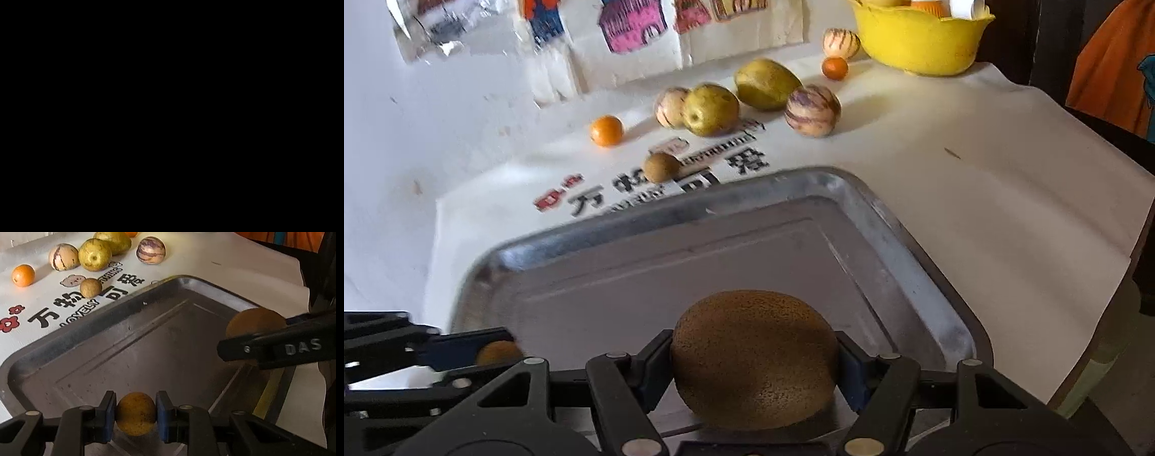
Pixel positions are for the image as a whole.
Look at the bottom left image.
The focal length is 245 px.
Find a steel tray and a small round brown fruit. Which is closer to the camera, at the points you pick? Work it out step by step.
Steel tray: at (133, 341), depth ≈ 25.3 cm
Small round brown fruit: at (136, 413), depth ≈ 13.1 cm
Depths: 13.1 < 25.3
Closer: small round brown fruit
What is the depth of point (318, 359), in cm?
10.2
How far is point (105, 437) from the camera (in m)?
0.105
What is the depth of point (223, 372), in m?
0.227
